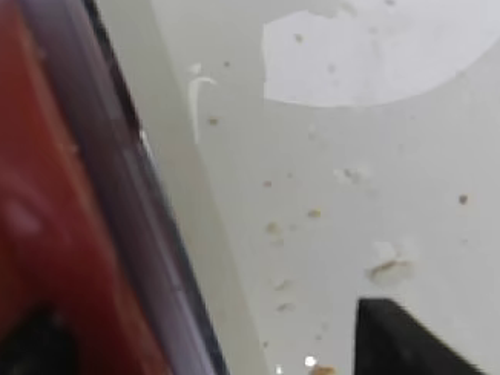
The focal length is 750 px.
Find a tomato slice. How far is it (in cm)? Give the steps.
Location: (20, 147)
Endpoints: (24, 266), (107, 232)
Size in the image = √((107 - 24)² + (266 - 232)²) = 90 px
True size ≈ 1.2 cm
Distance from the camera = focal length × true size / size in the image = 750 × 1.2 / 90 = 10.0 cm
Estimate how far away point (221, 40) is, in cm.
15.7
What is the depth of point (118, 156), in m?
0.164
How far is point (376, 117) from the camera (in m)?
0.169
